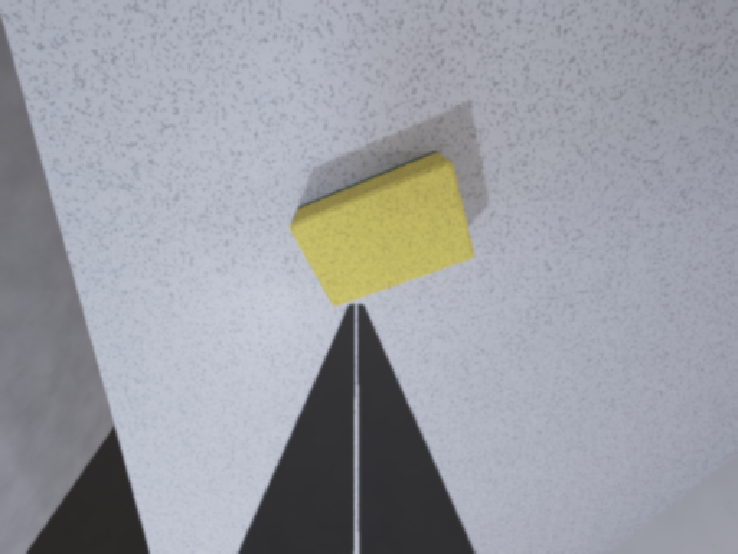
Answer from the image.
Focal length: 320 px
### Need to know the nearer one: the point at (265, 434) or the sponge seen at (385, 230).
sponge seen at (385, 230)

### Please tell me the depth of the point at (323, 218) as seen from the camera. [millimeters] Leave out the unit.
207

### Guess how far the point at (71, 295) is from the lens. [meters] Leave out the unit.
0.634

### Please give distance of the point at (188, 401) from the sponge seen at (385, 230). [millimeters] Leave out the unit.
289

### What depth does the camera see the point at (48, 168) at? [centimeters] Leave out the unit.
21.9

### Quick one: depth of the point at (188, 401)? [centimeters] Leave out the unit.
34.1

